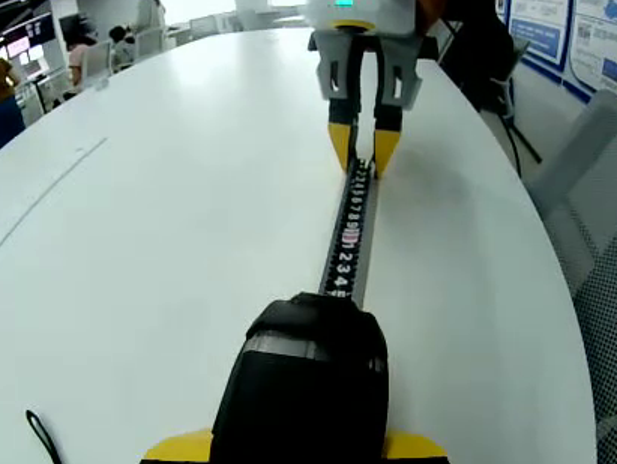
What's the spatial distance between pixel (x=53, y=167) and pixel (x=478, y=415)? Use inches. My estimate is 23.5 inches.
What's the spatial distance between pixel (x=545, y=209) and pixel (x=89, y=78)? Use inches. My estimate is 114.0 inches.
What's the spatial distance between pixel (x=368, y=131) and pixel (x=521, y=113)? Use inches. My estimate is 96.3 inches.
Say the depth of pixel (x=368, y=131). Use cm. It's roughly 36.8 centimetres from the lens.
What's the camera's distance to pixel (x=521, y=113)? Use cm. About 199.7 centimetres.
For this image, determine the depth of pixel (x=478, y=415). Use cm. I'd say 12.8 centimetres.
